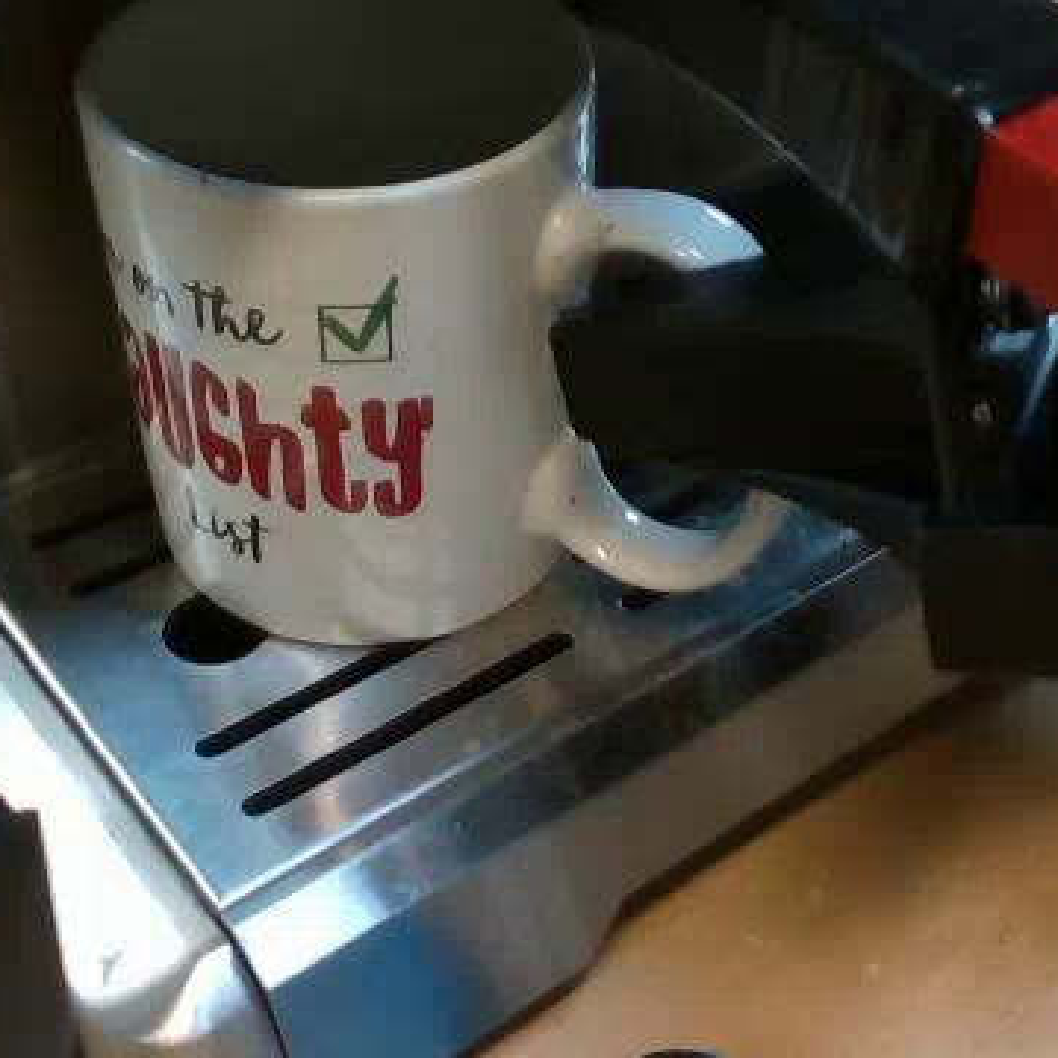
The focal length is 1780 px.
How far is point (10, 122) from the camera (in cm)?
30.1
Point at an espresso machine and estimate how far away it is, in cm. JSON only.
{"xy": [334, 864], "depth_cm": 28.4}
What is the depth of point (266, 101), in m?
0.286
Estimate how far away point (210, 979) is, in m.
0.270
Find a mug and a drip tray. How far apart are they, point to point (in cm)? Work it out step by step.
Mug: at (355, 216), depth ≈ 25.3 cm
Drip tray: at (419, 823), depth ≈ 29.1 cm
Gap in the image plane ≈ 9.3 cm
Depth gap = 29.1 - 25.3 = 3.8 cm
Total distance = √(gap in the image plane² + depth gap²) = √(9.3² + 3.8²) = 10.0 cm
